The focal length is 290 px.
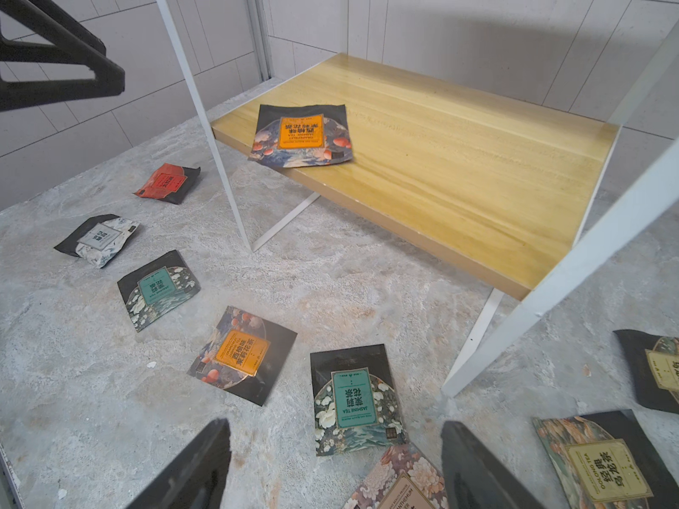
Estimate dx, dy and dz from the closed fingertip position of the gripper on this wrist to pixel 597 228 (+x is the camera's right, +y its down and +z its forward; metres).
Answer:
(0.101, -0.065, 0.021)

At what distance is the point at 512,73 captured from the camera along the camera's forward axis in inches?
18.24

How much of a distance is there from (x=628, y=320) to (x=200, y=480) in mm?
428

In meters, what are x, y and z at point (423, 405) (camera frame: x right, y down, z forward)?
(0.080, 0.134, 0.266)

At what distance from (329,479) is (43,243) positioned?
0.513m

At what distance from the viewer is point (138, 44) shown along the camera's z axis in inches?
22.79

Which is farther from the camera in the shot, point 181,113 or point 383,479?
point 181,113

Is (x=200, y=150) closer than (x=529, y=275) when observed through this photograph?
No

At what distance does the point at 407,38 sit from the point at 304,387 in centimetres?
56.7

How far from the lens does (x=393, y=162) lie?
0.223 meters

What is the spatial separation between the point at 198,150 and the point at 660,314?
726 millimetres

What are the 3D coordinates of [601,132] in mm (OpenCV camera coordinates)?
(206, -89, 234)

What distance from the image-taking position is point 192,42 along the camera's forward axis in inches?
25.56

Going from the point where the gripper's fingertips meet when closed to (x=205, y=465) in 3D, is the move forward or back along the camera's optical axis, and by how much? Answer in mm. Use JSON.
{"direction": "back", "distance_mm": 20}

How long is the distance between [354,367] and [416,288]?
120 mm

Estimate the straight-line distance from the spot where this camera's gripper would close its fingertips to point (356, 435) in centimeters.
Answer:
18.3

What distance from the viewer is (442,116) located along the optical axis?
264 millimetres

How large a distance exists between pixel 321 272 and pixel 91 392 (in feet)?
0.887

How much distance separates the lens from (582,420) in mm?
253

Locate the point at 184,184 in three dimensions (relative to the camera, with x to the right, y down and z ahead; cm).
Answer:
(-26.2, -10.8, 48.3)

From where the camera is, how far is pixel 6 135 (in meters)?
0.482

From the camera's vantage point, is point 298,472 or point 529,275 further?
point 298,472

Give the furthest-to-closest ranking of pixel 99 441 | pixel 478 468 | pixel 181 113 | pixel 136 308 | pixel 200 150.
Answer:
pixel 181 113
pixel 200 150
pixel 136 308
pixel 99 441
pixel 478 468

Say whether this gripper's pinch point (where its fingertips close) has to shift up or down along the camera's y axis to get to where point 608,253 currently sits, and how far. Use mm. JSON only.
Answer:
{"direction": "up", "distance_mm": 56}

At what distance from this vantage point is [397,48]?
550mm

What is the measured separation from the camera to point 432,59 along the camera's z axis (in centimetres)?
52.3

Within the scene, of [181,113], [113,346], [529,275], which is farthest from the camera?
[181,113]
